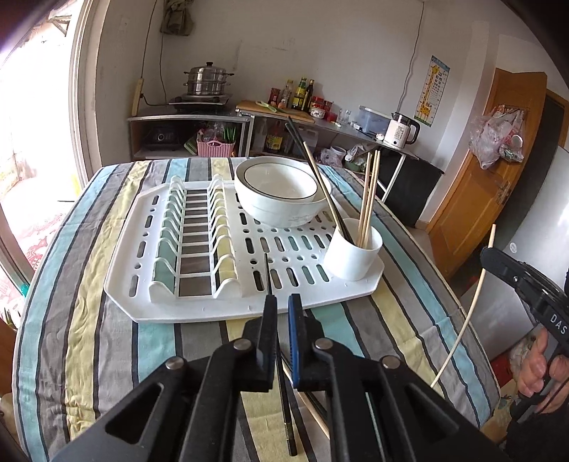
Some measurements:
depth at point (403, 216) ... 187.1 cm
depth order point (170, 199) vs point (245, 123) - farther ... point (245, 123)
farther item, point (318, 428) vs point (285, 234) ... point (285, 234)
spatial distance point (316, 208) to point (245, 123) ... 96.5 cm
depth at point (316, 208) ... 30.9 cm
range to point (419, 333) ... 25.9 cm
